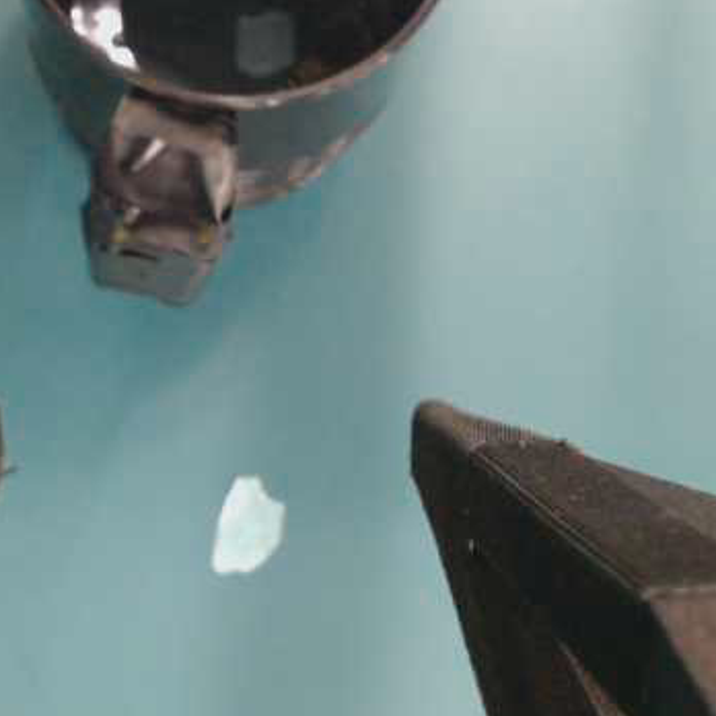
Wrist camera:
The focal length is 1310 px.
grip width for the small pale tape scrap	13 mm
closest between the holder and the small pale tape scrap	the holder
